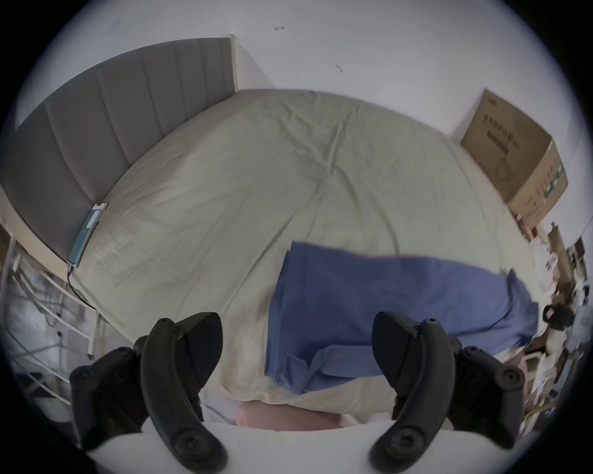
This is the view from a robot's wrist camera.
(1) what depth is point (371, 307) at
Tell me briefly.
Solution: Close to 6.9 inches.
(2) I need the actual distance from point (371, 307) to point (239, 150), not the on-screen one. Tell me briefly.
Solution: Around 14.5 inches.
(3) Tell me the distance from the viewpoint to point (226, 376). Tell me briefly.
Solution: Roughly 5.1 inches from the viewpoint.
(4) Distance of point (239, 150) from the lens? Tell me briefly.
Solution: Around 13.1 inches.
(5) what is distance of point (360, 170) to the camera
Tell me briefly.
Solution: Looks like 12.5 inches.
(6) What's the 3D distance point (206, 362) to point (259, 342)? Tell me briefly.
Solution: I get 3.7 inches.
(7) Determine the distance from point (360, 170) to point (259, 90). Tell me briefly.
Solution: Best guess: 32.9 inches.
(8) is the camera less than 4.1 inches away from point (259, 342)
Solution: no
